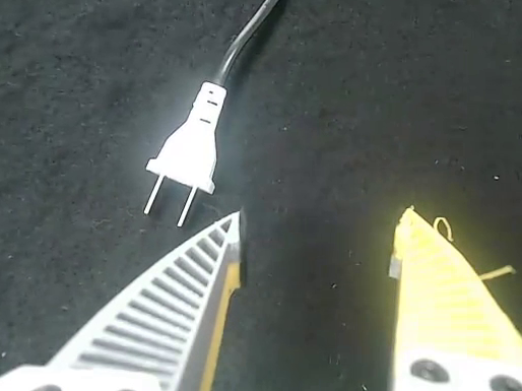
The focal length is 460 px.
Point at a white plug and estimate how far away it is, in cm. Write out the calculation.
Location: (186, 159)
Edges: (161, 150), (215, 157)
Apparent size = √((215 − 161)² + (157 − 150)²) = 54 px
True size ≈ 1.9 cm
Depth = focal length × true size ÷ apparent size = 460 × 1.9 ÷ 54 = 16.2 cm
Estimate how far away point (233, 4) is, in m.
0.194
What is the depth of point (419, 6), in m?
0.206
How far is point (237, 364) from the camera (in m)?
0.160
